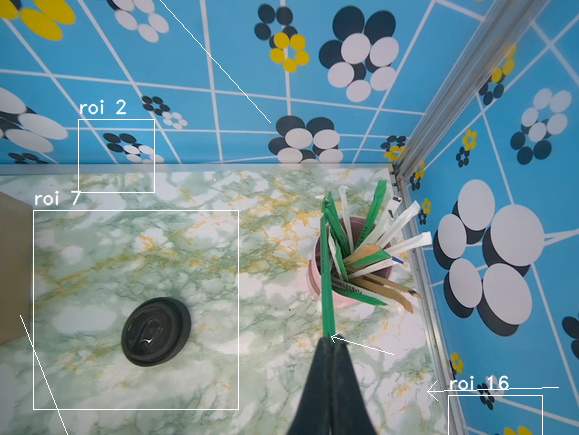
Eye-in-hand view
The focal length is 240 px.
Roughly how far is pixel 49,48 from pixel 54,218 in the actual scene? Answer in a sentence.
I'd say 272 mm.
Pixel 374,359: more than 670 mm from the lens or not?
nope
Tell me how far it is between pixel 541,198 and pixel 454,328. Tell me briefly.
About 263 mm.
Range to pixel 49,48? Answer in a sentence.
The depth is 362 mm.
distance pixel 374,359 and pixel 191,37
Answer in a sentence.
That's roughly 530 mm.
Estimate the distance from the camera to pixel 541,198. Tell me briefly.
Approximately 259 mm.
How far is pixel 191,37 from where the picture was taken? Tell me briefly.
Around 339 mm.
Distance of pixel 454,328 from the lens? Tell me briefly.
Roughly 414 mm from the viewpoint.
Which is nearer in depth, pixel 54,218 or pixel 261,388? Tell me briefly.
Looks like pixel 261,388.
